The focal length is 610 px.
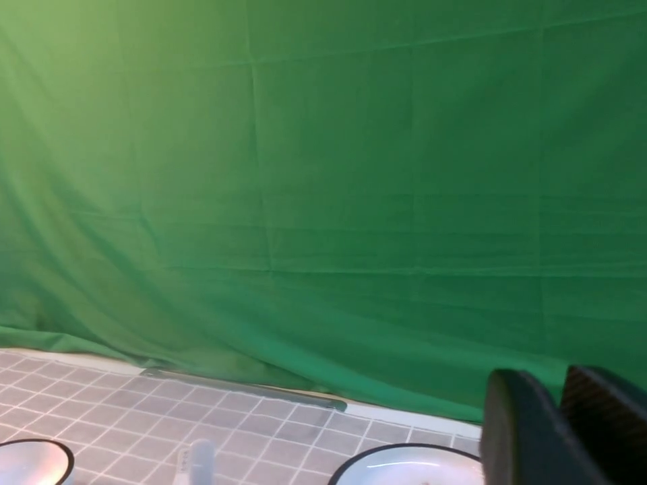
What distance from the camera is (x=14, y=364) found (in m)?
0.885

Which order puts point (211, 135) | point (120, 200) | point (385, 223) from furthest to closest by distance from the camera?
point (120, 200)
point (211, 135)
point (385, 223)

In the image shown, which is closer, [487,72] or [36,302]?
[487,72]

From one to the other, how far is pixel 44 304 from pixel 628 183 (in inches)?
32.16

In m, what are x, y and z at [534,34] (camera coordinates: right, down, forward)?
(0.223, -0.221, 0.653)

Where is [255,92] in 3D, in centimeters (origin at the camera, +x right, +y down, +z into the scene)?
(-8.5, -18.8, 77.1)

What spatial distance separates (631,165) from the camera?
0.642 meters

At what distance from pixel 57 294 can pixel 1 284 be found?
0.363 ft

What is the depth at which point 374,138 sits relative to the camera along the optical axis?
0.728 metres

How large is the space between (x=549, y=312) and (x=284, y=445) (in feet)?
1.101

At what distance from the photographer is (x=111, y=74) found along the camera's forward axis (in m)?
0.840

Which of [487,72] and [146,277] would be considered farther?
[146,277]

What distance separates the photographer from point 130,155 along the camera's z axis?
85.0 cm

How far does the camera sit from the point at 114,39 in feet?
2.720

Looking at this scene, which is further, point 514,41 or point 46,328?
point 46,328

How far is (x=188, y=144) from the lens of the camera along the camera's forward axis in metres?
0.815

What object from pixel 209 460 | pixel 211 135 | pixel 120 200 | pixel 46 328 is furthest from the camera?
pixel 46 328

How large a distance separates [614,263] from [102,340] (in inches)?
27.48

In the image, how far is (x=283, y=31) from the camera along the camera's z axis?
2.447 ft

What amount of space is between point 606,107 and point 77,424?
0.694 meters

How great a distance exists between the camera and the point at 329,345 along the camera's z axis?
2.582 ft

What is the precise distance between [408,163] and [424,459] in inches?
13.01

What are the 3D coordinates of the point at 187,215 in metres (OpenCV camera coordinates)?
(-0.186, -0.037, 0.833)
